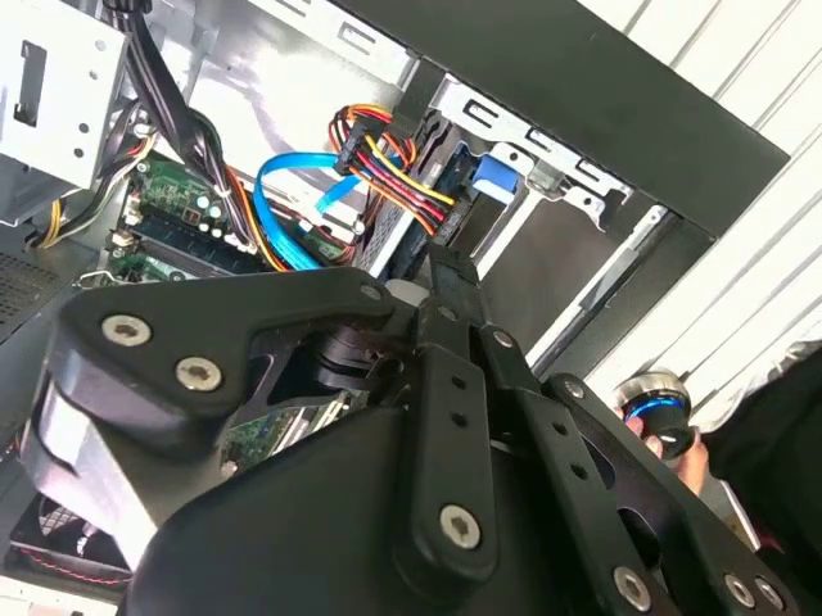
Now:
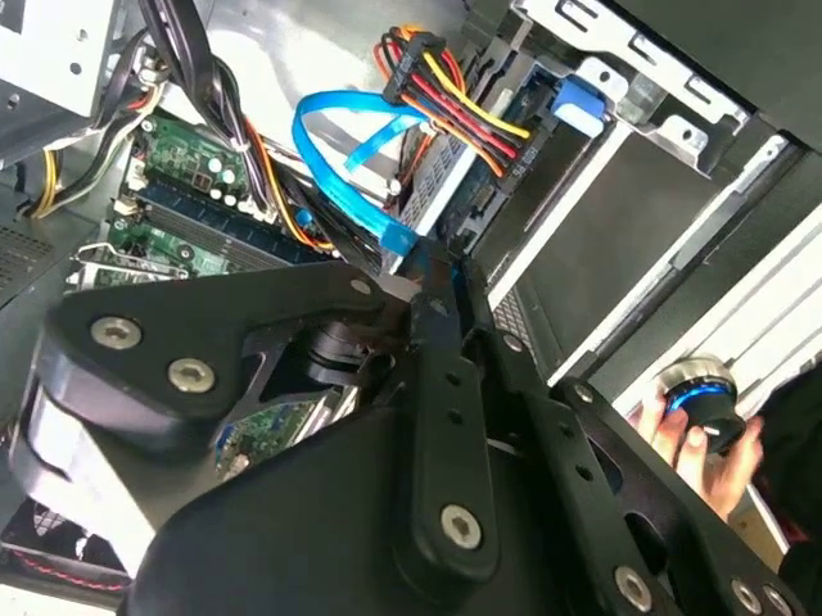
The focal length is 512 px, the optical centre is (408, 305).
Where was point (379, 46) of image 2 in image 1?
[332, 124]
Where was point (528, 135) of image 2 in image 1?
[453, 203]
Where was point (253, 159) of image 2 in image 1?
[234, 203]
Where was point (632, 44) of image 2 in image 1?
[529, 136]
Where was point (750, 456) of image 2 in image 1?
[698, 465]
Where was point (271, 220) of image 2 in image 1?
[253, 251]
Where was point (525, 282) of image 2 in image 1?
hidden
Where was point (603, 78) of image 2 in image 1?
[512, 158]
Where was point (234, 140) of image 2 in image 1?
[217, 187]
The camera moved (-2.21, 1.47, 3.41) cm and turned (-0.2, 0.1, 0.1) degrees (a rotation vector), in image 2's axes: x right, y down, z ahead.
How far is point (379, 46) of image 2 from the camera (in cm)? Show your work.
Same point in image 1: (332, 124)
Lens distortion: small
Corrected for the turn = (332, 124) rotated by (0.2, -0.1, -0.1) degrees = (331, 122)
Parallax in y = 122 - 46 = 76 px
Pixels from centre = 122 - 305 = -183 px
Depth = (focal length · move down - pixels from centre · move ahead) / parallax = (512 · 1.47 - (-183) · 3.41) / 76 = (752.64 - (-624.03)) / 76 = 1376.67 / 76 = 18.1 cm
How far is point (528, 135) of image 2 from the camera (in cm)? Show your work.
Same point in image 1: (453, 203)
Lens distortion: small
Corrected for the turn = (453, 203) rotated by (0.2, -0.1, -0.1) degrees = (452, 201)
Parallax in x = 452 - 528 = -76 px
Pixels from centre = 452 - 408 = 44 px
Depth = (focal length · move right - pixels from centre · move ahead) / parallax = (512 · (-2.21) - 44 · 3.41) / (-76) = (-1131.52 - 150.04) / (-76) = -1281.56 / (-76) = 16.9 cm
